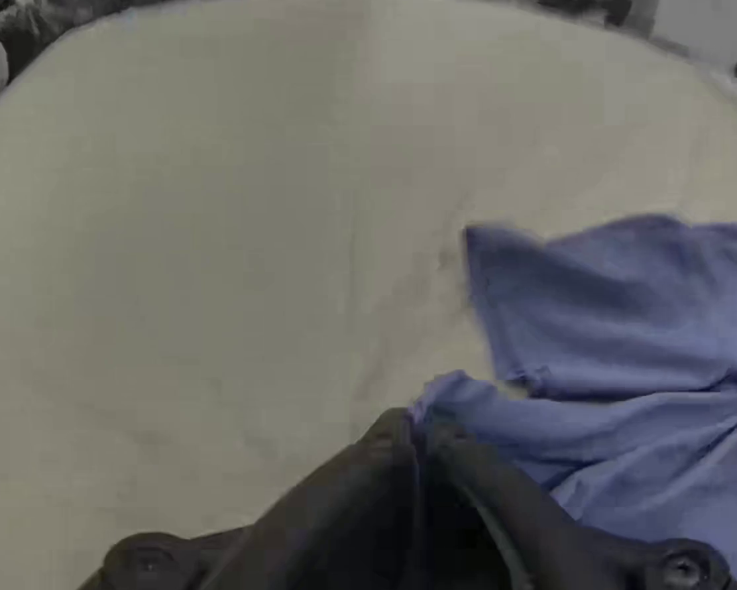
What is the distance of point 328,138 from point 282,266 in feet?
0.48

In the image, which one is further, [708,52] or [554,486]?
[708,52]

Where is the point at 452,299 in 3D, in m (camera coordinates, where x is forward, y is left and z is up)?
(0.245, -0.055, -0.004)

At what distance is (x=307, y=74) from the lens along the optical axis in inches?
15.74

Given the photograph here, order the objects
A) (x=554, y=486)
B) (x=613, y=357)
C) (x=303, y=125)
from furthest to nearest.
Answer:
(x=303, y=125)
(x=613, y=357)
(x=554, y=486)

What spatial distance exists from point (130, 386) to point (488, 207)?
292 millimetres

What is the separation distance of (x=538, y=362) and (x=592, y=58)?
0.60 metres

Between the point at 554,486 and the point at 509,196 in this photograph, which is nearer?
the point at 554,486

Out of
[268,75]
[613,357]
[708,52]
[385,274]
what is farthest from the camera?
[708,52]

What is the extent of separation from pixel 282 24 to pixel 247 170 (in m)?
0.38

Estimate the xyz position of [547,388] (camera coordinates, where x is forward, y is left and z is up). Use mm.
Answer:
(188, -96, -53)

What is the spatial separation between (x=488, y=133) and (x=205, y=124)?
0.970ft

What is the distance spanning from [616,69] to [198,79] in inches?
26.20

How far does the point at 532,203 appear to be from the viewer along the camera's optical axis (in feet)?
0.95

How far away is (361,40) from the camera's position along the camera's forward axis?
45.9 centimetres

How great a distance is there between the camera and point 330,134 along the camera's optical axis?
335 mm

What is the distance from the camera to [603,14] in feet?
5.75

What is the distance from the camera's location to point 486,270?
0.24 meters

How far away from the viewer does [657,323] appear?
0.22m

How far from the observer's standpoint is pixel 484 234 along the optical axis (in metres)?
0.25

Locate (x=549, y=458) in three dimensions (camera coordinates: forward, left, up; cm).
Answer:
(16.1, -8.6, -8.3)

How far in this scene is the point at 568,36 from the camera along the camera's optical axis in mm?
538
